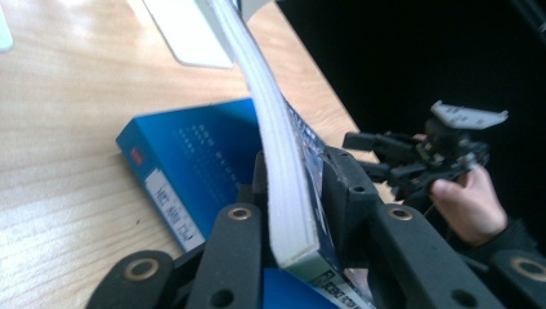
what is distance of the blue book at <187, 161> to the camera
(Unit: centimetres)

18.4

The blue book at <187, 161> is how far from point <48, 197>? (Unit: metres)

0.079

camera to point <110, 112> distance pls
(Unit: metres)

0.211

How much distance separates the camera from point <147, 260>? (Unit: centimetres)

5.7

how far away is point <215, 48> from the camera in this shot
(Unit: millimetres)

353

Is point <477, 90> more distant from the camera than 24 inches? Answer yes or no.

yes

